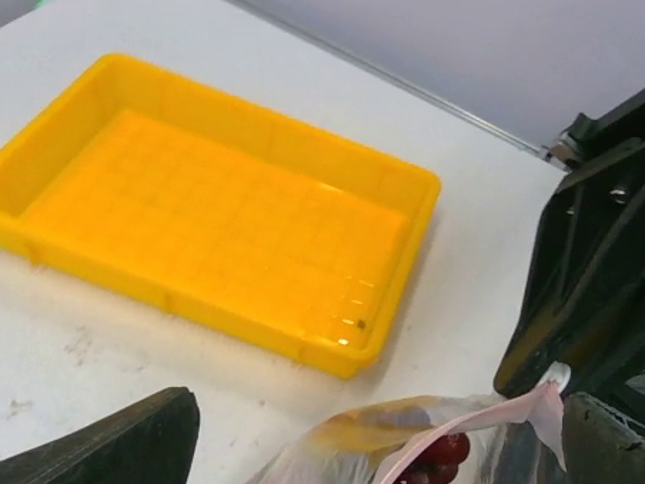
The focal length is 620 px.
- From where this photo was taken, how far away is the tray @ column 169, row 192 in inches? Digits only.
= 24.7
- What's the physical length of the tray @ column 169, row 192 in inches? Digits only.
= 14.7
